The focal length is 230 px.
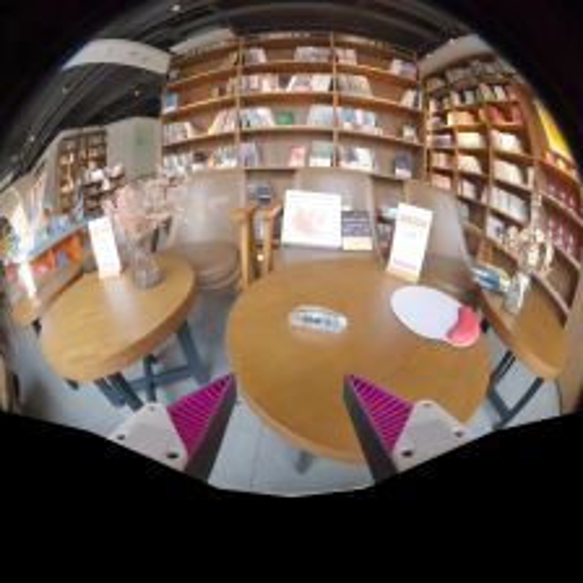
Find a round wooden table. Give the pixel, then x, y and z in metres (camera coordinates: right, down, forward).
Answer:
(287, 365), at (-0.007, 0.122, 0.358)

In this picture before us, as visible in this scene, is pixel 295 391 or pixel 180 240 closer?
pixel 295 391

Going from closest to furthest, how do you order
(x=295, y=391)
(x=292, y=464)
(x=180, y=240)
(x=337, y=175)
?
(x=295, y=391) → (x=292, y=464) → (x=337, y=175) → (x=180, y=240)

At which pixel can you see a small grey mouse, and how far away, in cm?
[318,318], 45.0 cm

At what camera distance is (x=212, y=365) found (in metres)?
1.033

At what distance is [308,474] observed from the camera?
61.5 centimetres

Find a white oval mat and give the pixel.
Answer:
[425,311]

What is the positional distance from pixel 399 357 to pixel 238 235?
1077 mm

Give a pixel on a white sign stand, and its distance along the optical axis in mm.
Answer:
(409, 240), 594 mm

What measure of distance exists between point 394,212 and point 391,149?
155.9 centimetres

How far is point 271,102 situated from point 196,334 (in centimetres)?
220.7

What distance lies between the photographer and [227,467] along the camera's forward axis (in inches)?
24.45

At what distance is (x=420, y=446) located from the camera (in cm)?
6.2

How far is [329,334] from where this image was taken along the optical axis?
42.6 cm

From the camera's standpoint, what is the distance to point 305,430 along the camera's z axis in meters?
0.259

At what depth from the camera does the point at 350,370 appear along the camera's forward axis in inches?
13.71

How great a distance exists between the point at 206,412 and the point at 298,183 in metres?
1.252

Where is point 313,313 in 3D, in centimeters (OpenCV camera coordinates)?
(4.5, 4.7, 46.3)

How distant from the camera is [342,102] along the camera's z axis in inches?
62.78

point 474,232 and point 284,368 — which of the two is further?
point 474,232

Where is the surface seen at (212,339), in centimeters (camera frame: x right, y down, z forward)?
(-44.2, 27.2, 119.4)
